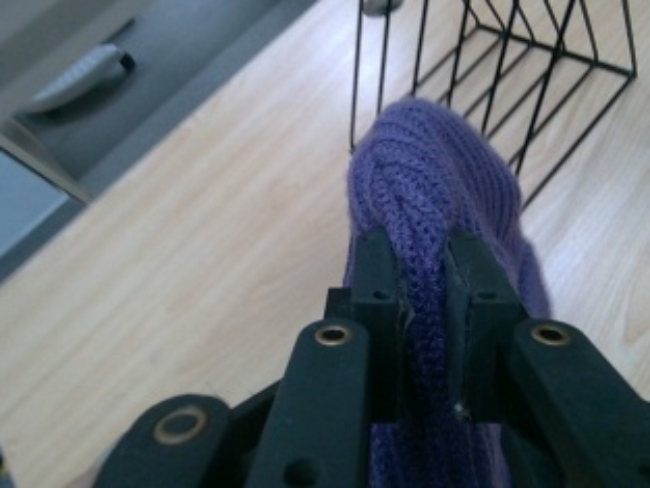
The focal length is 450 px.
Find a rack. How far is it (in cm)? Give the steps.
Position in the image: (486, 50)
Edge pixels: (354, 97), (617, 97)
Apparent size = 617 − 354 = 263 px
Actual size ≈ 23.5 cm
Depth = focal length × actual size / apparent size = 450 × 23.5 / 263 = 40.2 cm
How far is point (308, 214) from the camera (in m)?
0.392
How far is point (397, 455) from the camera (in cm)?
9.0
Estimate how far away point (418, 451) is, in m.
0.090
